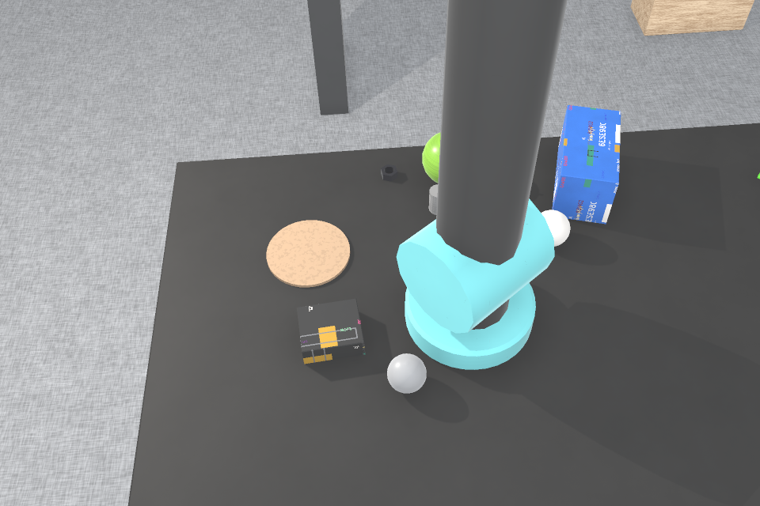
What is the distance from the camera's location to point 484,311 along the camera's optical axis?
2.287ft

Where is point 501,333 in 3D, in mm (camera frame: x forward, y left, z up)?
(767, -124, -82)

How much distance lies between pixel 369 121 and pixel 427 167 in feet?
4.494

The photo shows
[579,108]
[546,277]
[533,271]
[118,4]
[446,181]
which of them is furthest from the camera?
[118,4]

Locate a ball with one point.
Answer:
[406, 373]

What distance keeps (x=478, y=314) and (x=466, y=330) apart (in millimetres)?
27

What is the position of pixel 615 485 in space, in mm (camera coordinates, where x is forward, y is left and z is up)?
(701, -220, -217)

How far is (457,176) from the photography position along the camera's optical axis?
610 millimetres

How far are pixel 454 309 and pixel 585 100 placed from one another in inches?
68.96

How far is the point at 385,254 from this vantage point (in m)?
0.880

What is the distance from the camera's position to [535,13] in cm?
48.1

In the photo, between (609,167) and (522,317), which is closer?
(522,317)

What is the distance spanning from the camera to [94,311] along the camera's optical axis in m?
1.848

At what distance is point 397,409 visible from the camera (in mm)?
755

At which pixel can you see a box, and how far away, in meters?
[587,164], 0.863 meters

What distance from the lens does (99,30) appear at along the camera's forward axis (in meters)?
2.583

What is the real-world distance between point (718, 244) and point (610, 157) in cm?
16.3

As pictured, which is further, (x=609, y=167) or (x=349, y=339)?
(x=609, y=167)

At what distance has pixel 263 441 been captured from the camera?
73.8 cm
